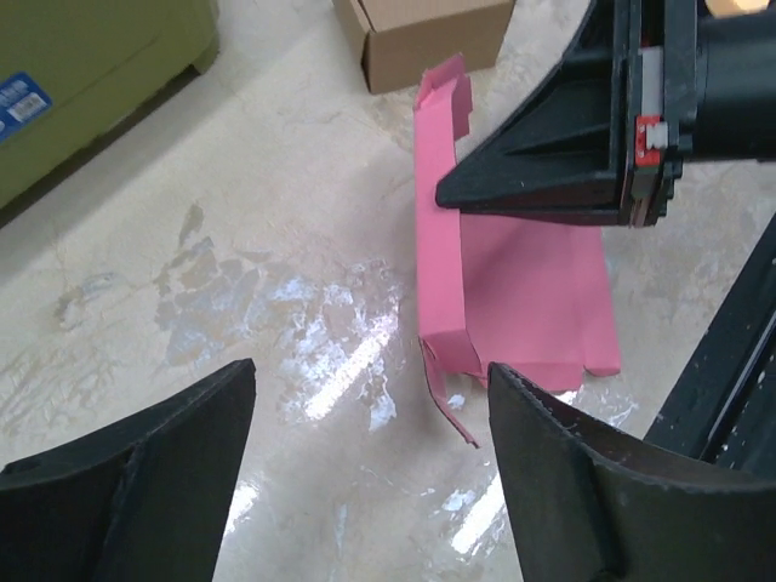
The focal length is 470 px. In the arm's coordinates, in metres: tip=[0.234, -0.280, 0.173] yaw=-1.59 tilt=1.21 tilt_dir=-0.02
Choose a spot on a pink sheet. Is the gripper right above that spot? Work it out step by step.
Pink sheet: at (513, 290)
Where the gripper would land: (377, 425)
Gap right in the image: about 0.092 m
Gap up in the image: about 0.090 m
Image right, in the arm's axes = (cos(yaw), sin(yaw)) = (cos(-1.59), sin(-1.59)) = (-0.019, -1.000)
Image up, in the arm's axes = (-sin(yaw), cos(yaw)) = (1.000, -0.019)
Move = gap right * image right + gap up * image up = 0.092 * (-0.019, -1.000) + 0.090 * (1.000, -0.019) = (0.088, -0.094) m
Target = tip + move = (0.234, -0.280) + (0.088, -0.094) = (0.322, -0.374) m
Length of the move = sqrt(0.088^2 + (-0.094)^2) = 0.129 m
Lined up (within 0.02 m)? 0.129 >= 0.02, so no
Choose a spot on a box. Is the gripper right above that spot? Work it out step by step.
Box: at (400, 39)
Where the gripper would land: (377, 425)
Gap right in the image: about 0.013 m
Gap up in the image: about 0.256 m
Image right, in the arm's axes = (cos(yaw), sin(yaw)) = (cos(-1.59), sin(-1.59)) = (-0.019, -1.000)
Image up, in the arm's axes = (-sin(yaw), cos(yaw)) = (1.000, -0.019)
Move = gap right * image right + gap up * image up = 0.013 * (-0.019, -1.000) + 0.256 * (1.000, -0.019) = (0.256, -0.018) m
Target = tip + move = (0.234, -0.280) + (0.256, -0.018) = (0.490, -0.298) m
Length of the move = sqrt(0.256^2 + (-0.018)^2) = 0.257 m
Lined up (within 0.02 m)? 0.257 >= 0.02, so no
